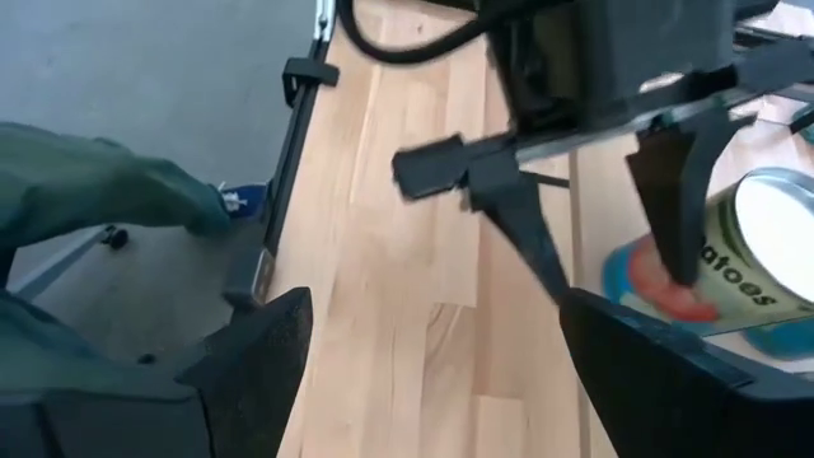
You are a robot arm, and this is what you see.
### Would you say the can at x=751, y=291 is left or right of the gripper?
Right

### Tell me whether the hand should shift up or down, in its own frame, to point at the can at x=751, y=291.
Down

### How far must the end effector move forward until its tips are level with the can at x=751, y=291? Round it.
6 centimeters

